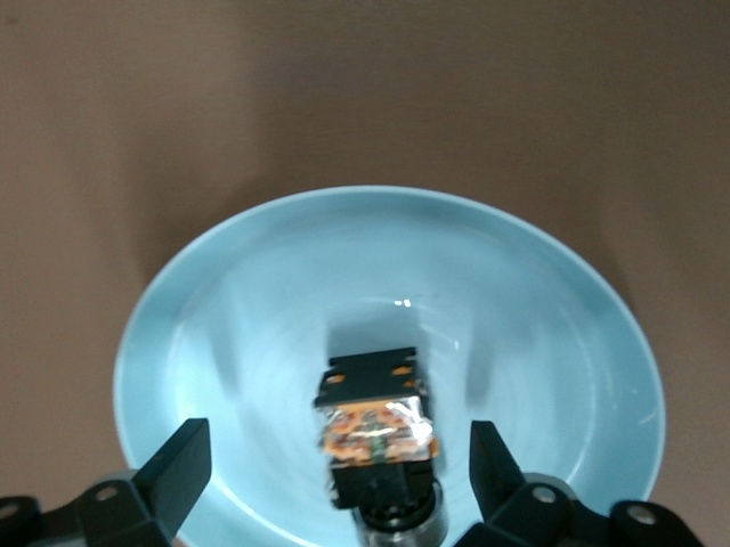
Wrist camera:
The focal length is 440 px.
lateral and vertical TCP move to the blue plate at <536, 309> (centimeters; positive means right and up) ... (6, 5)
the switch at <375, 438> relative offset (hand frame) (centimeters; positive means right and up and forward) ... (1, 2, -3)
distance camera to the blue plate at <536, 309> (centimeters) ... 14
